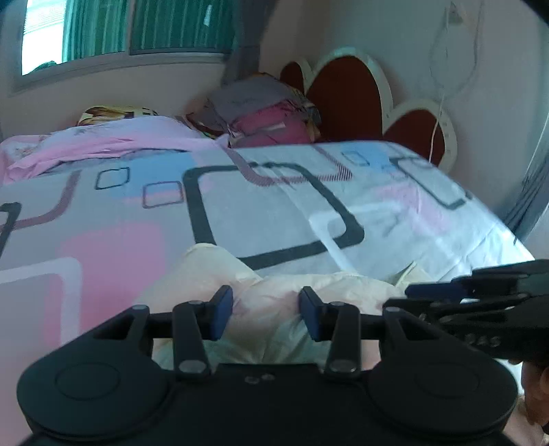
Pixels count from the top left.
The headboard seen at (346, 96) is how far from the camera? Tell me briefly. Roughly 126.3 cm from the viewpoint.
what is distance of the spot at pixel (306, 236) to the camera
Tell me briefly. Looks like 35.9 cm.
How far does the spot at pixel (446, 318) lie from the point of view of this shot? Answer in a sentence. The depth is 11.9 cm.
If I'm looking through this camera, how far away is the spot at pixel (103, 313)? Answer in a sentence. It's 21.4 cm away.
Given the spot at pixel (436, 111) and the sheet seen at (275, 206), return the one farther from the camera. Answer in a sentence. The spot at pixel (436, 111) is further.
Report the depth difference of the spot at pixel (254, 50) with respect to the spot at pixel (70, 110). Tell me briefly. 36.2 cm farther.
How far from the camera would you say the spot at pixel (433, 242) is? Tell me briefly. Approximately 40.9 cm.
